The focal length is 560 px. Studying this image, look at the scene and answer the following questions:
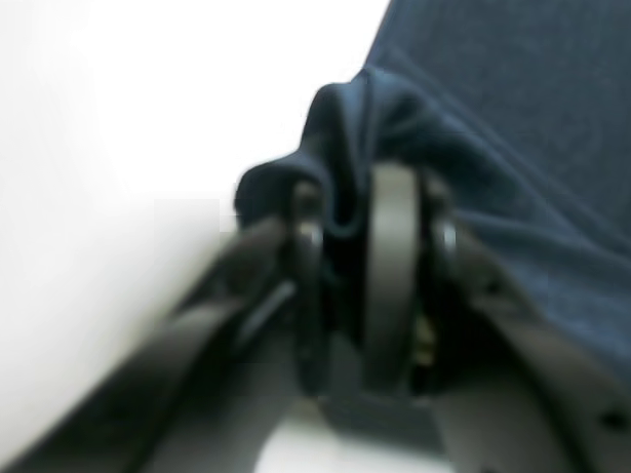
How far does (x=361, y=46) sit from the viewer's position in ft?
0.690

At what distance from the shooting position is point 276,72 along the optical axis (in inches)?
8.10

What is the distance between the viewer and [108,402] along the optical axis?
6.7 cm

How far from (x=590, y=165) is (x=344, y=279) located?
15.2 cm

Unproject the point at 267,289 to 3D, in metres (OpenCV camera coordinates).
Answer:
(-0.007, 0.008, 0.087)

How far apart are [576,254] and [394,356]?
0.413 feet

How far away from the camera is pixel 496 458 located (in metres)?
0.075

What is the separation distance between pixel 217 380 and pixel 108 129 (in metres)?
0.148

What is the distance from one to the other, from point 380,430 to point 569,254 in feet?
0.304

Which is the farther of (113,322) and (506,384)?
(113,322)

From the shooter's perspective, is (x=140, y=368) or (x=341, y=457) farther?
(x=341, y=457)

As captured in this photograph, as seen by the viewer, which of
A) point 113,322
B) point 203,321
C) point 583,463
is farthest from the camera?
point 113,322

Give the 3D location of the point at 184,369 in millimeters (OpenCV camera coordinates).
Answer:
(-16, 16, 70)

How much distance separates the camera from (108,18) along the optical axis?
0.201 metres

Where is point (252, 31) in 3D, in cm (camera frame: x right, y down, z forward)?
(-2.2, -7.4, 20.6)

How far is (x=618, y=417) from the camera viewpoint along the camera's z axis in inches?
2.38

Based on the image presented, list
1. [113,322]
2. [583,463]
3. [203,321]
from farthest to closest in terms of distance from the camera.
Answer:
[113,322], [203,321], [583,463]

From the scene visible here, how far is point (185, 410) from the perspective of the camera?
66 mm

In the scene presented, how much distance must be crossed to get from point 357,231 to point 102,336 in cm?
12.3

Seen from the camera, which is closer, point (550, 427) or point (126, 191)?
point (550, 427)

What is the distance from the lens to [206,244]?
0.645 feet

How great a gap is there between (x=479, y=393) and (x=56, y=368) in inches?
6.06

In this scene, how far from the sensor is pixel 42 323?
189mm
